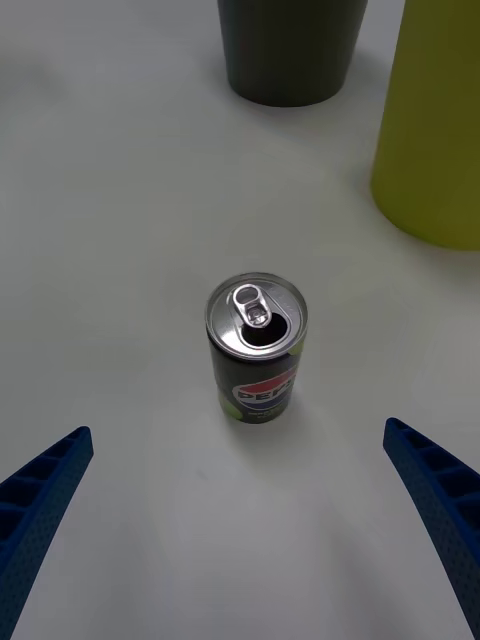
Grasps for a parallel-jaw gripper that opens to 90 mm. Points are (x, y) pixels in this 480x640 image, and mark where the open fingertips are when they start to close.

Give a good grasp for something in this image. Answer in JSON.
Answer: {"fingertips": [[188, 337], [319, 349]]}

